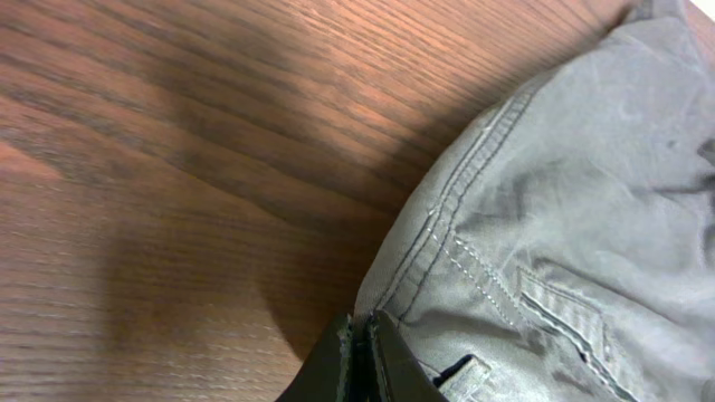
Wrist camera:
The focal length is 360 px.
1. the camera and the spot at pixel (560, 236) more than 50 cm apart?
Nope
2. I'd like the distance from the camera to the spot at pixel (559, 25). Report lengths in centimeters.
28.7 cm
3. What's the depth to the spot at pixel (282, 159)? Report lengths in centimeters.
15.9 cm
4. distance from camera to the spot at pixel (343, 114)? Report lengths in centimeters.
17.8 cm
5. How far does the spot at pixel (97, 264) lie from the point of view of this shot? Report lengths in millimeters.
122 mm
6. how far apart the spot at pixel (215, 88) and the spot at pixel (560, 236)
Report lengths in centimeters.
20.1 cm
